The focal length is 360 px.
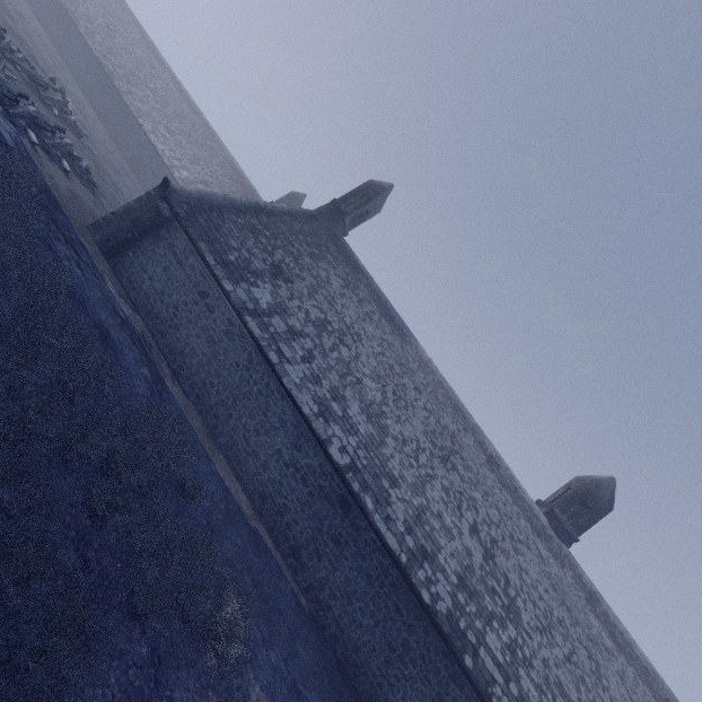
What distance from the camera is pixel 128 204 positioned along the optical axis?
12748 millimetres

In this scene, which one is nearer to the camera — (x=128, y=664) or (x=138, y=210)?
(x=128, y=664)

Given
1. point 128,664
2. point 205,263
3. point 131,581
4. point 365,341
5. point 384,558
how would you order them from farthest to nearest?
point 365,341 > point 205,263 > point 384,558 > point 131,581 > point 128,664

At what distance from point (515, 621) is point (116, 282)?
17.6 metres

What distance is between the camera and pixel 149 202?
41.8ft

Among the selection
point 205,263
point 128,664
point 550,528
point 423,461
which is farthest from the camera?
point 550,528

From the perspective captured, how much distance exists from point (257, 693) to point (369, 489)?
581 centimetres

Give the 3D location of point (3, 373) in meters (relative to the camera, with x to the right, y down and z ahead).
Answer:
(-4.82, 0.30, 5.00)

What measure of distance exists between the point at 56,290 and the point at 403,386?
1206 cm

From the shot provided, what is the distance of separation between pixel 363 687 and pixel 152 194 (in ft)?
55.6

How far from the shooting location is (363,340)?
51.5 ft

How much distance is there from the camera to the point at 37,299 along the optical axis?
6.49m

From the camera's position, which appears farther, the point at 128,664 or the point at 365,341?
the point at 365,341

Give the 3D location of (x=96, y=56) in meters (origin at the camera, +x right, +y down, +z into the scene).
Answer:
(-23.95, -27.64, 33.91)

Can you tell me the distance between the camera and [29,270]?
278 inches

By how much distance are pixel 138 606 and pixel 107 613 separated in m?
0.72

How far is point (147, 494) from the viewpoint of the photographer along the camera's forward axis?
660 cm

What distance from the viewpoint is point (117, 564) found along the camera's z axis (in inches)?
205

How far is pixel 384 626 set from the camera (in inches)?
410

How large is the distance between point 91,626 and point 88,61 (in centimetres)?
4807

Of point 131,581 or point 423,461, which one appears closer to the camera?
point 131,581

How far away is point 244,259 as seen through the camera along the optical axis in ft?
45.2

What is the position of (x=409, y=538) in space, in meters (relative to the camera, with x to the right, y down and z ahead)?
(1.81, 5.88, 11.30)
